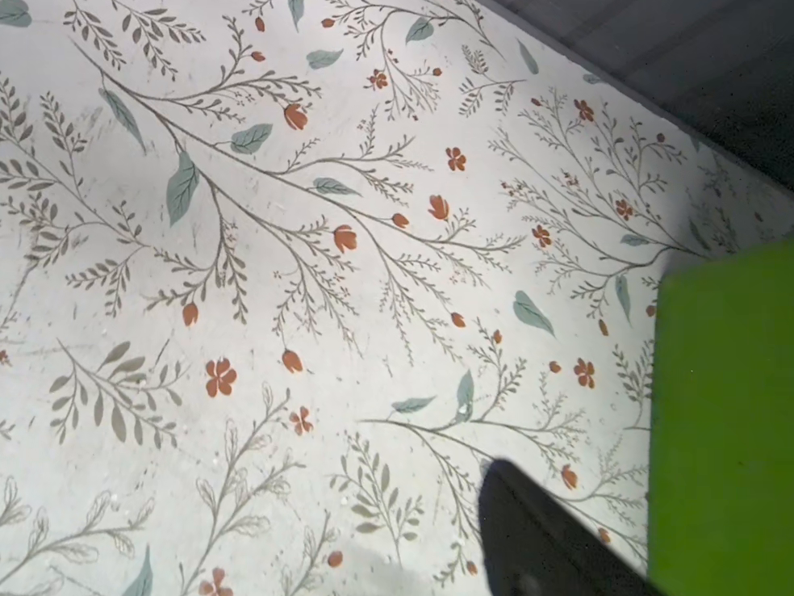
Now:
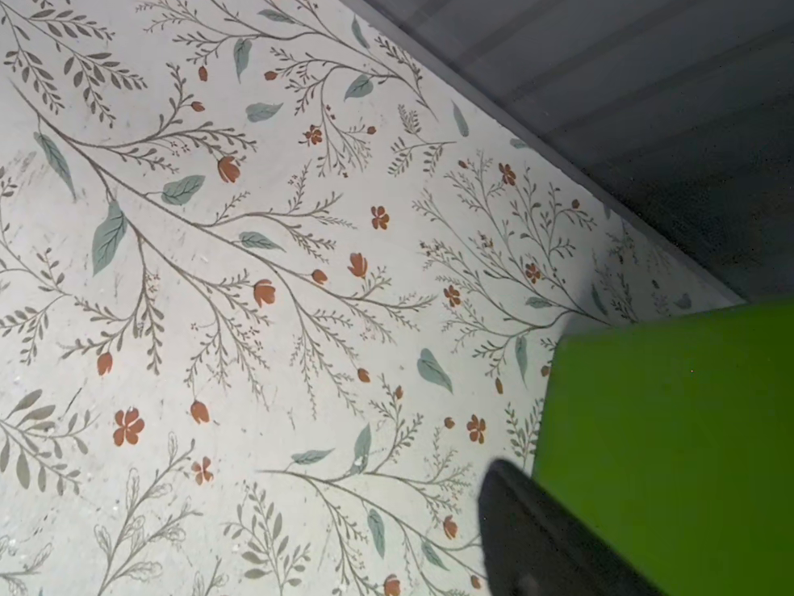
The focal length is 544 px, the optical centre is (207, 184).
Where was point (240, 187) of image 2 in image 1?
[309, 134]
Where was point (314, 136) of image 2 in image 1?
[378, 80]
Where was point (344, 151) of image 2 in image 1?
[411, 94]
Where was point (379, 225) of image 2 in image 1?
[456, 167]
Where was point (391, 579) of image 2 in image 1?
hidden
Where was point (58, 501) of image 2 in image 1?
[157, 455]
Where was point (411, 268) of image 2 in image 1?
[494, 209]
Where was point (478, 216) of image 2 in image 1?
[559, 153]
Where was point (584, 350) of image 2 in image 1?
[687, 286]
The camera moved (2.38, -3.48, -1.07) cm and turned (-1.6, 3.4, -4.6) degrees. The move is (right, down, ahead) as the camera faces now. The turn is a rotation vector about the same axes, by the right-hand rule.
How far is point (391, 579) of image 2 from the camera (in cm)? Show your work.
In image 1: hidden, so can't triangulate
Depth by eye ≈ 30.3 cm
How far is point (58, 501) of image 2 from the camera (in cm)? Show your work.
In image 1: (157, 455)
Lens distortion: small, but non-square pixels can throw off triangulation
Depth by eye ≈ 25.0 cm
